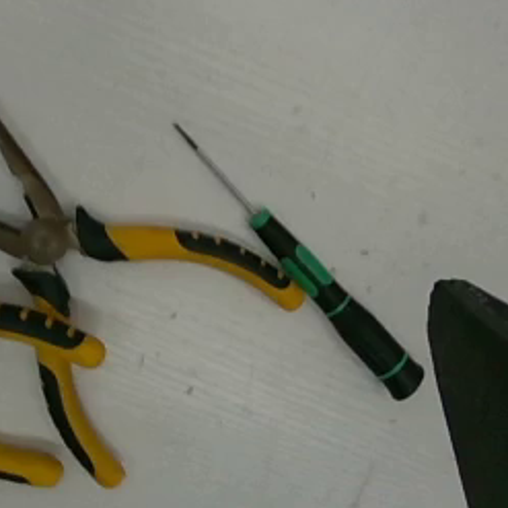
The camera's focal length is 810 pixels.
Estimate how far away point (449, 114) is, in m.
0.334
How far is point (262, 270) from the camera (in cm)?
31.5
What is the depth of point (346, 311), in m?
0.325
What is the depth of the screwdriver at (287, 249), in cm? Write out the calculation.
Physical size: about 14.6 cm
Edges: (174, 123), (413, 389)
Apparent size = sqrt((413 - 174)^2 + (389 - 123)^2) = 358 px
Distance from the camera = focal length * physical size / apparent size = 810 * 14.6 / 358 = 33.0 cm
